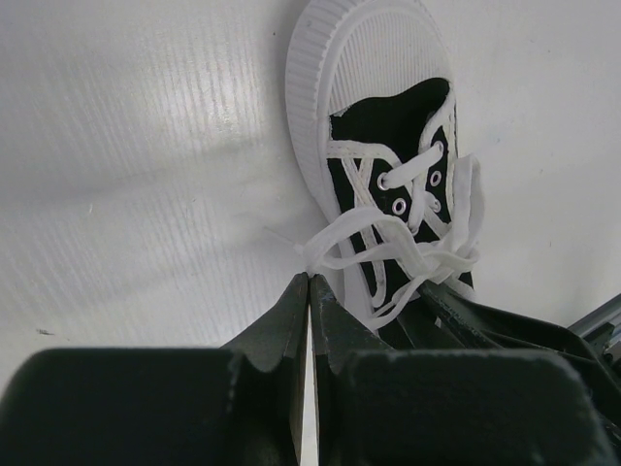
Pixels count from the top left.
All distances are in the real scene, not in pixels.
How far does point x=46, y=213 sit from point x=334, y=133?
13.1 centimeters
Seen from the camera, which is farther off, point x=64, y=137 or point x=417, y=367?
point x=64, y=137
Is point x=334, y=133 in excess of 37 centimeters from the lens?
no
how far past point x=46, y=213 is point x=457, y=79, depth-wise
8.4 centimeters
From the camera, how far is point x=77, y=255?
17.5 centimeters
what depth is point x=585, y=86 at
31.8 centimeters
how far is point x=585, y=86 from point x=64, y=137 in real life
38.0 centimeters
